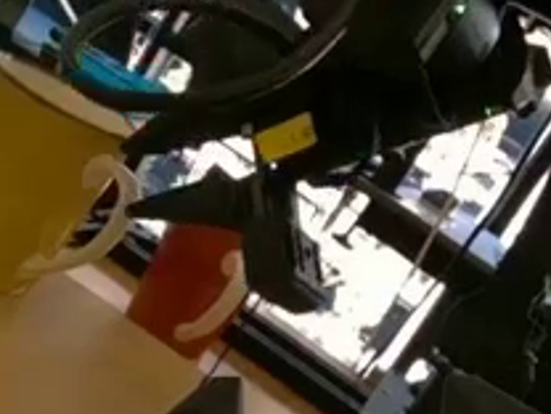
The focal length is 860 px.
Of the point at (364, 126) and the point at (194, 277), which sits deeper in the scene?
Between the point at (364, 126) and the point at (194, 277), the greater distance from the camera belongs to the point at (194, 277).

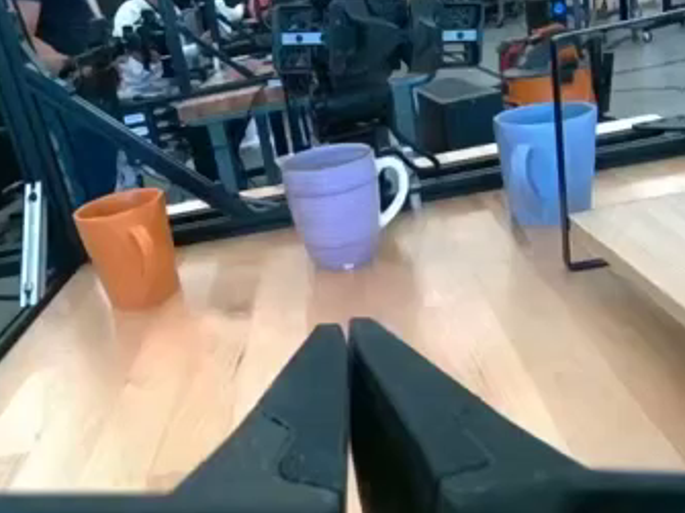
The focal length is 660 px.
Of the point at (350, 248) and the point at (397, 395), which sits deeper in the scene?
Between the point at (350, 248) and the point at (397, 395), the greater distance from the camera belongs to the point at (350, 248).

